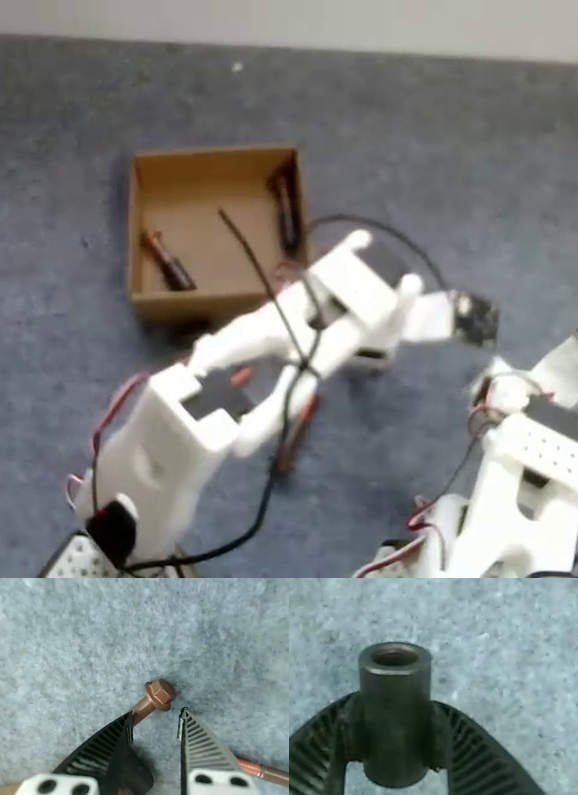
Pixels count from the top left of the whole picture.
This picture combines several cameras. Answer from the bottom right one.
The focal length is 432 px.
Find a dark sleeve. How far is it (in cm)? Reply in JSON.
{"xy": [395, 694], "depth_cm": 10.4}
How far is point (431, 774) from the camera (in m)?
0.144
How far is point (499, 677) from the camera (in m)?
0.140
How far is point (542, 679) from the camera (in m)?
0.138
